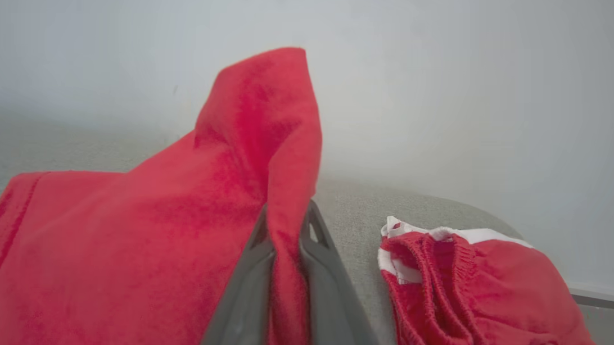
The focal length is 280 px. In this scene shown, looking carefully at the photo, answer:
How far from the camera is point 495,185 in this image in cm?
47.4

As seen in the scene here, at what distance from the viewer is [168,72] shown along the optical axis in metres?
0.42

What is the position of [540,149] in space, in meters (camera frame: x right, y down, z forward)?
(0.359, -0.035, 0.431)

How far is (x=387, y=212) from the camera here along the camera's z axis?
0.959 feet

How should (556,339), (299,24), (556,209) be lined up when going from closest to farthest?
(556,339) < (299,24) < (556,209)

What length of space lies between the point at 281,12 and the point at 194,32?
12.2cm

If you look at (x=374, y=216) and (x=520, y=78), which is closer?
(x=374, y=216)

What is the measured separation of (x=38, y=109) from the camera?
0.47 meters

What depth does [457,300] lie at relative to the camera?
0.17 meters

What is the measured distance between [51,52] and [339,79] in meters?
0.44

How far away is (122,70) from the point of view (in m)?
0.42

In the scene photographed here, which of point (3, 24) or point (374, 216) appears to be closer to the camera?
point (374, 216)

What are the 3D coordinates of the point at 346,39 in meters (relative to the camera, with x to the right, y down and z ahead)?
(0.050, -0.172, 0.377)

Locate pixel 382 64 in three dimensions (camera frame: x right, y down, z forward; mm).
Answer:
(101, -144, 390)

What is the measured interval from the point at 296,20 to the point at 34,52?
40.7 cm

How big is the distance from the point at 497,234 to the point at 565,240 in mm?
479

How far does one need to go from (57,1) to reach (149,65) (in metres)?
0.14

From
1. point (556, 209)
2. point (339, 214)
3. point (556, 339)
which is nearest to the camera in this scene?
point (556, 339)

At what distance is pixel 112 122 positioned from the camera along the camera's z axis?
0.47m

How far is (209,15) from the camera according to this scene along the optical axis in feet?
1.23

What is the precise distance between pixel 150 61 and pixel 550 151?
61.9 centimetres

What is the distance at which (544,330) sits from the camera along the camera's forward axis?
6.85 inches

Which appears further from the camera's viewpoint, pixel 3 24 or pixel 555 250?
pixel 555 250
